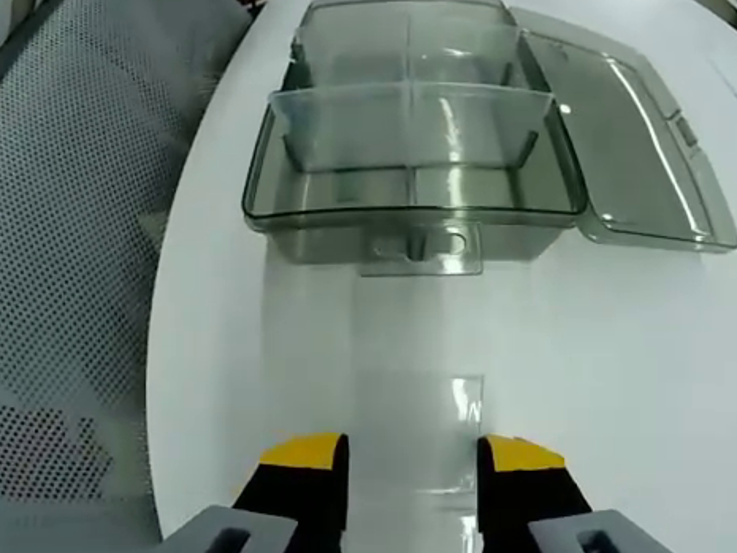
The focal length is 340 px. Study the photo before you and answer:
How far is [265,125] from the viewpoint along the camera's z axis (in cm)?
11.6

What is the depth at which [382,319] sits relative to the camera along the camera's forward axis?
0.444 feet

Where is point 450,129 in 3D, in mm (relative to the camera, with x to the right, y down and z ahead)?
(34, -64, 131)

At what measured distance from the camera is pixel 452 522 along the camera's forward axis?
0.342 ft

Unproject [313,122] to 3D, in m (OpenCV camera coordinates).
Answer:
(-0.025, -0.065, 0.130)

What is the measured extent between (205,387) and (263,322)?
42 mm

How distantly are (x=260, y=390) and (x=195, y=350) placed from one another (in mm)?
39

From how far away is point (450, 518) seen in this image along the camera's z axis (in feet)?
0.344

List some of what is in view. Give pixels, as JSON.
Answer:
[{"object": "clear divider", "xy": [463, 408]}, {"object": "grey mesh chair", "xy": [24, 251]}]

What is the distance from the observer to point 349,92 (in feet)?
0.373

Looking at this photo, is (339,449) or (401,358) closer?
(339,449)

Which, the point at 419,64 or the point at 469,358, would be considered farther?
the point at 419,64

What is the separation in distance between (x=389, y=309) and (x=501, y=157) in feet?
0.302

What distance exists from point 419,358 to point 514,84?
14.6 centimetres

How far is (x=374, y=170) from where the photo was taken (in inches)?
6.21

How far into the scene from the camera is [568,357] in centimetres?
12.0

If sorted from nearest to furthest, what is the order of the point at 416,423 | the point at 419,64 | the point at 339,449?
the point at 339,449
the point at 416,423
the point at 419,64

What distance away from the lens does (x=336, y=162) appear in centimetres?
15.9
